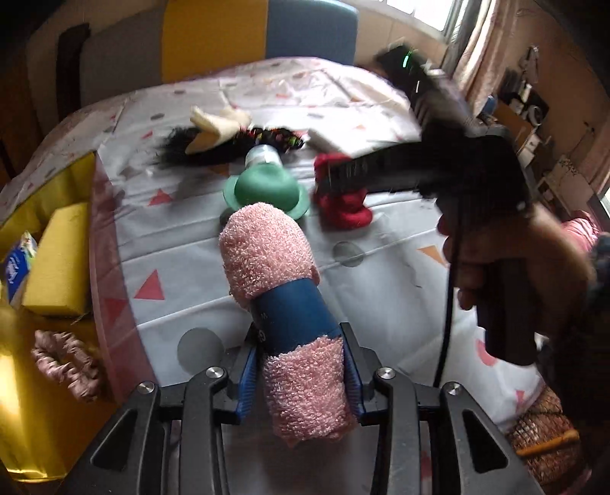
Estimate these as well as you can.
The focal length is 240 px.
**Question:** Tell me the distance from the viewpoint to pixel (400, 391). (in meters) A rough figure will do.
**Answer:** 0.06 meters

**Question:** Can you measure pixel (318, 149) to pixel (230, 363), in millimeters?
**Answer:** 278 millimeters

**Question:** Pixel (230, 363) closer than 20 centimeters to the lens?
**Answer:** Yes

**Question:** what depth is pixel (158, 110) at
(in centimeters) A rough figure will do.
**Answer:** 33 centimeters

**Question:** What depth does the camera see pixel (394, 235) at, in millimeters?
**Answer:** 215 millimeters

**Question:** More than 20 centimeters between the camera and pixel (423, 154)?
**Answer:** No

